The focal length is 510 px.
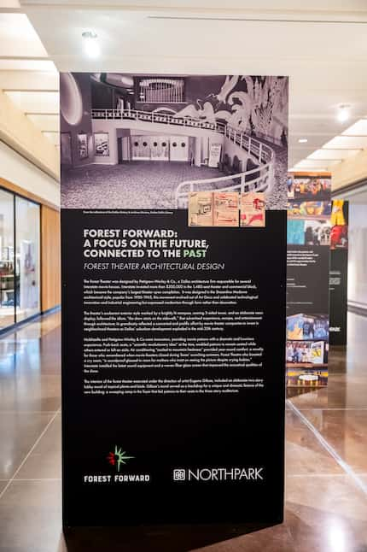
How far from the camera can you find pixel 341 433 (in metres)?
4.71

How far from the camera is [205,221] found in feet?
9.56

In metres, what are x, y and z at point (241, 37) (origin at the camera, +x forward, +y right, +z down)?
(5.46, 0.63, -2.57)

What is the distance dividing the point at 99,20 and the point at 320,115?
4.82m

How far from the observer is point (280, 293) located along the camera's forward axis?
9.78 feet

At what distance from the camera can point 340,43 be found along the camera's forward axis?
5.59 meters

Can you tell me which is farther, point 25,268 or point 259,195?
point 25,268

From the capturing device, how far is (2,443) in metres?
4.53

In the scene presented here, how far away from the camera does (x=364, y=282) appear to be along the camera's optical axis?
16.6 meters

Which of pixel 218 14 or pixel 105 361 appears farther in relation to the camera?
pixel 218 14

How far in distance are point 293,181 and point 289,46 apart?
1588 millimetres

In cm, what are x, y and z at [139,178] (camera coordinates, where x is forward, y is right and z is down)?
(288, -25, -55)

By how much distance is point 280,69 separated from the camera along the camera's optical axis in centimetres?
654

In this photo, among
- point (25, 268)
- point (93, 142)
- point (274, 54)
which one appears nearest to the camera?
point (93, 142)

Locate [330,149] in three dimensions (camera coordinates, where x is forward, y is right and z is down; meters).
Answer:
(12.70, 3.69, -3.15)

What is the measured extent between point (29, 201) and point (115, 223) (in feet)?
35.4

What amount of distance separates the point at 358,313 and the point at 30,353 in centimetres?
1108

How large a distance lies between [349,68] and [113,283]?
17.3ft

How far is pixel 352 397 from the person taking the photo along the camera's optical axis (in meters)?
5.96

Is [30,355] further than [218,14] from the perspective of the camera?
Yes

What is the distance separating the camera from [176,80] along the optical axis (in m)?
2.86

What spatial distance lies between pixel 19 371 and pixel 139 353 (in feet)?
16.3

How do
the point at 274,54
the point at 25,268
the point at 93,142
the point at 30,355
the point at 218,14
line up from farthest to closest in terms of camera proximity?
the point at 25,268 → the point at 30,355 → the point at 274,54 → the point at 218,14 → the point at 93,142
